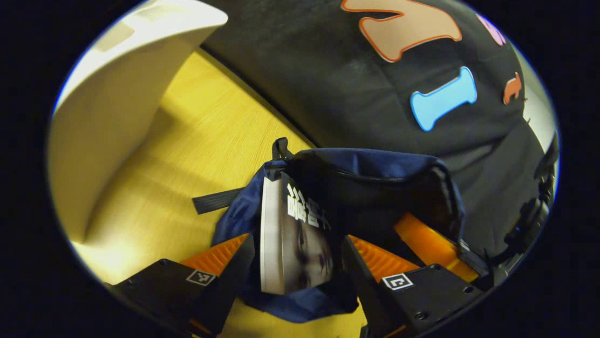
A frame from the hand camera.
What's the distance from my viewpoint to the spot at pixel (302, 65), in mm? The spot at pixel (302, 65) sits about 265 mm away.
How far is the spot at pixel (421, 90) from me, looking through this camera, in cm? Depth: 21.2 cm.
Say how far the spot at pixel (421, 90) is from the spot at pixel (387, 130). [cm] Approximately 11.1 cm.
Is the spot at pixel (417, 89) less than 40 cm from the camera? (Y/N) Y
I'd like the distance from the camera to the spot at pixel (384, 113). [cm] I'd say 26.8 cm.
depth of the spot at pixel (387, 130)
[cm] Its depth is about 28.5 cm.
